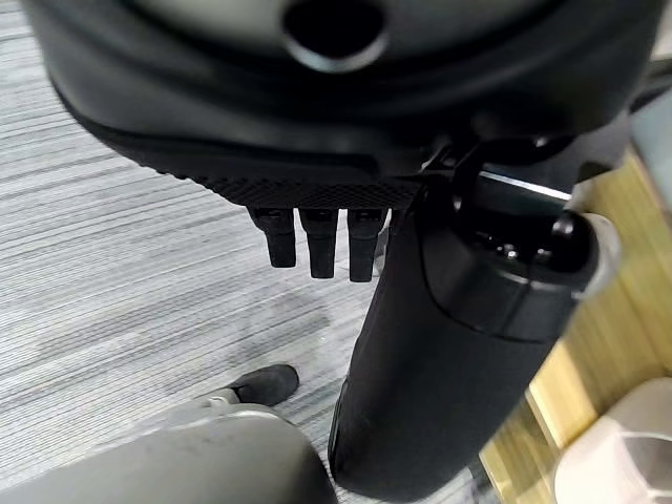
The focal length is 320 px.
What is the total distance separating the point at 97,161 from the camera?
1.666ft

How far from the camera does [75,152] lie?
50.2 centimetres

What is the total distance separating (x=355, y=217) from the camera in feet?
0.433

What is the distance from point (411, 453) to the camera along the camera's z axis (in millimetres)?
76

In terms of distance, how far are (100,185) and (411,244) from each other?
24.30 inches

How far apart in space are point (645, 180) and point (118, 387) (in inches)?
30.45

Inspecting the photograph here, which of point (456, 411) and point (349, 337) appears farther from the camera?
point (349, 337)

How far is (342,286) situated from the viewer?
578mm

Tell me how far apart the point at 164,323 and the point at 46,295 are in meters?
0.166

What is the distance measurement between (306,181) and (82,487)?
0.347ft

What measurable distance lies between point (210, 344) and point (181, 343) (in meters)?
0.043

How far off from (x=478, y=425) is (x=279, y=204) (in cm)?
7.5

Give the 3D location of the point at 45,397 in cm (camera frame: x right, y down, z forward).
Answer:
(-43.7, 18.9, 44.6)

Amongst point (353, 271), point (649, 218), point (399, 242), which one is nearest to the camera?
point (399, 242)

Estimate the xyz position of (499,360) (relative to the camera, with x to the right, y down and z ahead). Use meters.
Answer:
(0.026, 0.017, 0.056)

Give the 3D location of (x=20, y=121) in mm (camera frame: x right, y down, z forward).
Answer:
(-522, -225, 488)

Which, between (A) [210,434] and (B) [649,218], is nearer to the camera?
(A) [210,434]

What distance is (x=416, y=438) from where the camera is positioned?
7.3cm

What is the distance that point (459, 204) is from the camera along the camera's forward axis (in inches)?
2.28

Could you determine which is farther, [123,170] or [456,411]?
[123,170]

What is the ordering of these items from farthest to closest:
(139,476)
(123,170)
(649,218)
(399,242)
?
(123,170) > (649,218) > (139,476) > (399,242)

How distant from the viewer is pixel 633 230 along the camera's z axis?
0.403m

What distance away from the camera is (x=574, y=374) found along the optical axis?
1.169ft
